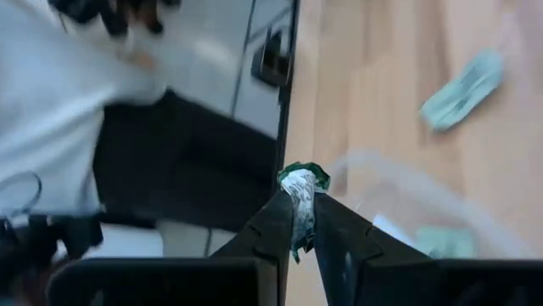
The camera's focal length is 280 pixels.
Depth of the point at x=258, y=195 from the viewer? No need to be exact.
0.77 metres from the camera.

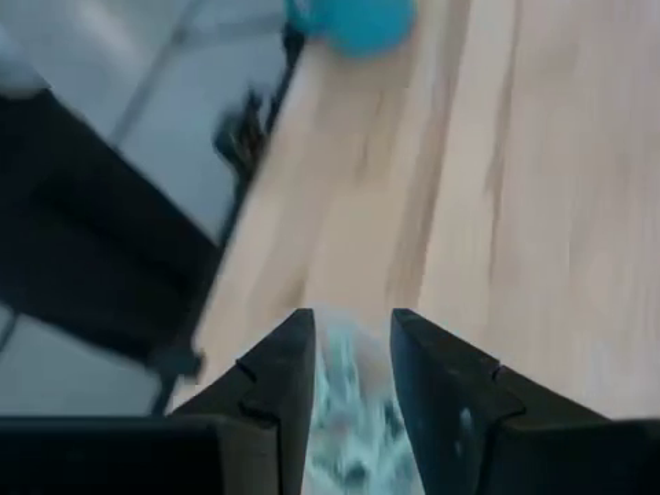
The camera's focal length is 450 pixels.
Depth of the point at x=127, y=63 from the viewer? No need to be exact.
2.46 metres from the camera.

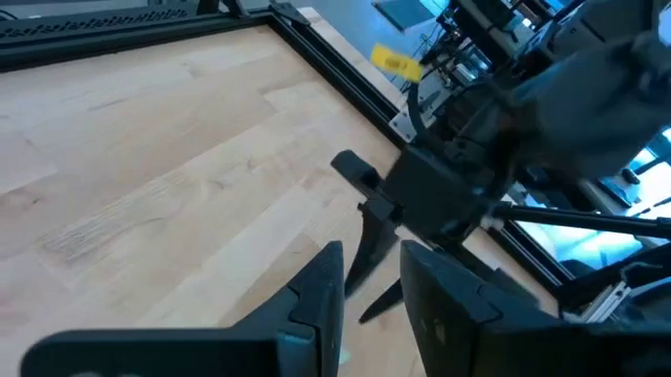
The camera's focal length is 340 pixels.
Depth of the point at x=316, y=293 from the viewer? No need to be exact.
0.07 metres from the camera.

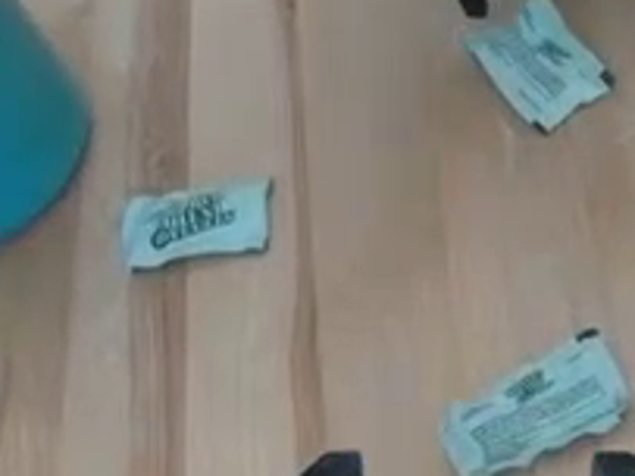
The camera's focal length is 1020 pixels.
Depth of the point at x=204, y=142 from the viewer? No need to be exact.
0.39 metres from the camera.

